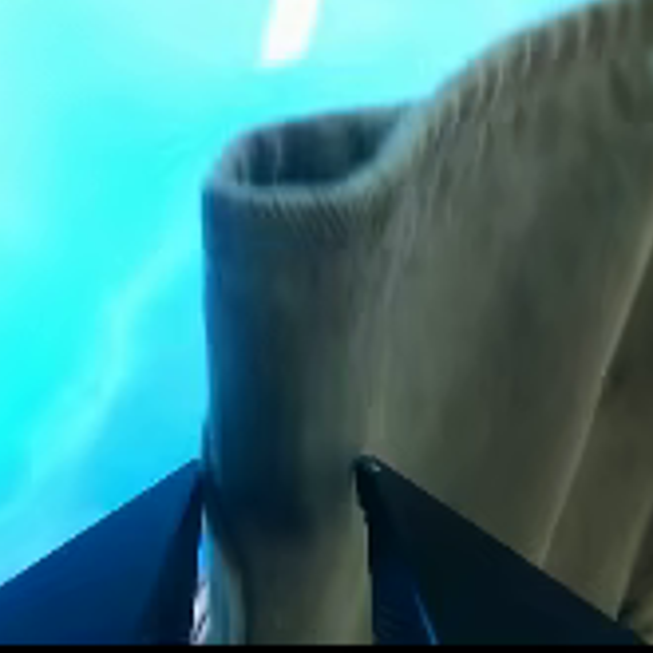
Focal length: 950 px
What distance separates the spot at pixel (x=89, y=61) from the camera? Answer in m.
0.143 metres
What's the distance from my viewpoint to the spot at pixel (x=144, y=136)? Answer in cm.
15.5 centimetres
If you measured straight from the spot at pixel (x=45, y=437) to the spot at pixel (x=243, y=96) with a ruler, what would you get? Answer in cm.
6.9 centimetres
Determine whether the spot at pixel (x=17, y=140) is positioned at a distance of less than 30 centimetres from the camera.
yes
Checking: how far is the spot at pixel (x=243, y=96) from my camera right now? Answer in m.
0.168 metres
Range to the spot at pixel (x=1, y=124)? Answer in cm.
13.6 centimetres
